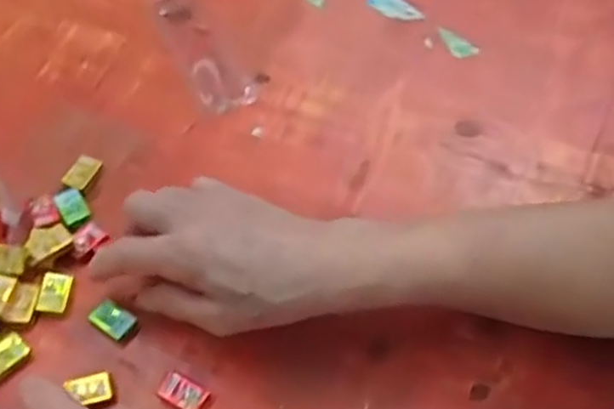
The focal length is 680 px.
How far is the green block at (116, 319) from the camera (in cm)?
40.4
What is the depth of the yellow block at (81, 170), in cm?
45.5
